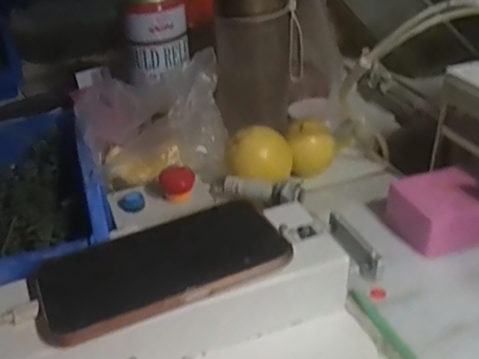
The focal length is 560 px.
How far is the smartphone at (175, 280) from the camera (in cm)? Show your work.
Edge pixels: (36, 329), (289, 242)
True size across the line of sight ≈ 17.6 cm
Size in pixels = √((289 − 36)² + (329 − 242)²) = 268 px
Depth = focal length × true size ÷ size in pixels = 560 × 17.6 ÷ 268 = 36.8 cm
